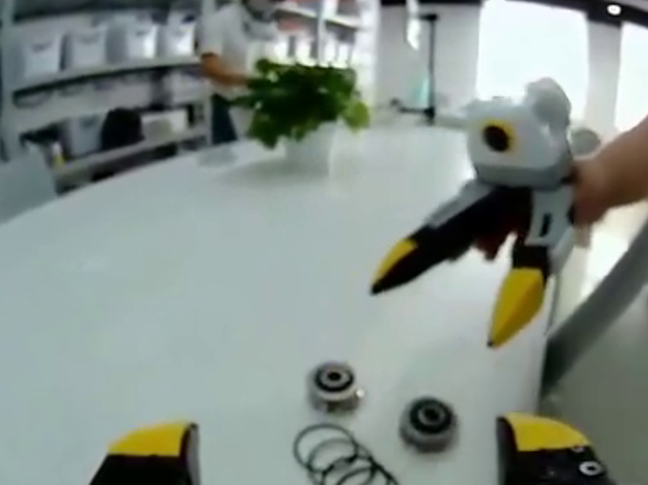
> Estimate the real-world distance between the surface at <259, 435> and the surface at <197, 87>. No need to be exact. Spell it out.
two hundred ninety-nine centimetres
> Which is farther out, the surface at <181, 376> or the surface at <259, 435>?
the surface at <181, 376>
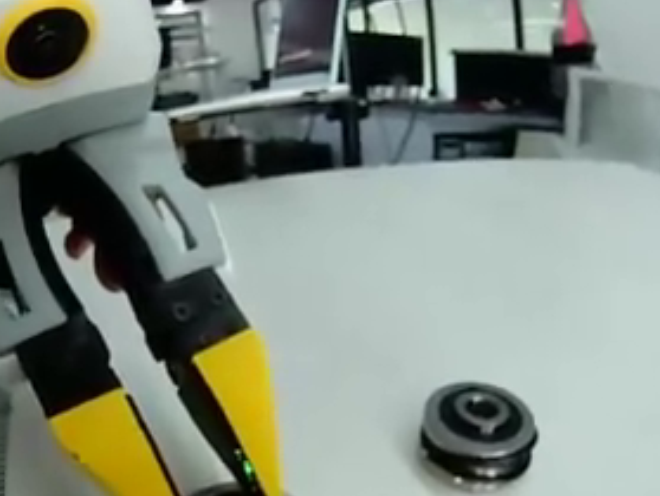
> Estimate the real-world distance between the surface at <535, 331> and the surface at <561, 79>. No need to be exact. Spell it out.
one hundred ninety-nine centimetres
> Which is farther out, the surface at <43, 461> or the surface at <249, 483>?
the surface at <43, 461>
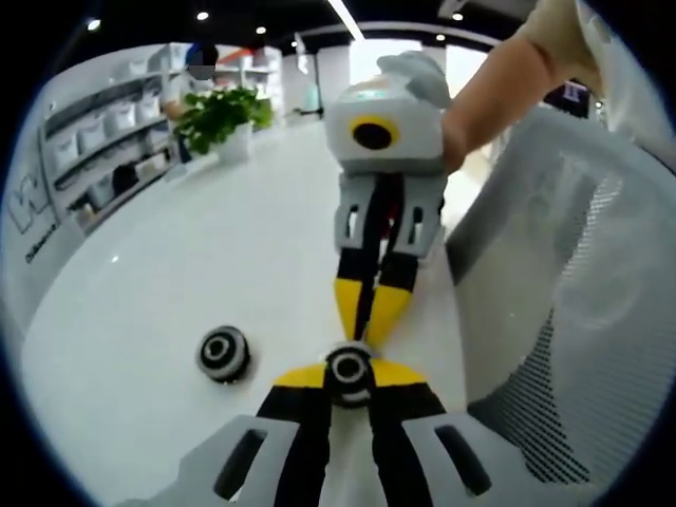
> Estimate the real-world distance between the surface at <301, 96> and the wheel at pixel <349, 365>. No need to be exact. Spell it out.
five hundred one centimetres
> Which is farther out, the surface at <279, 77> or the wheel at pixel <349, 365>?
the surface at <279, 77>
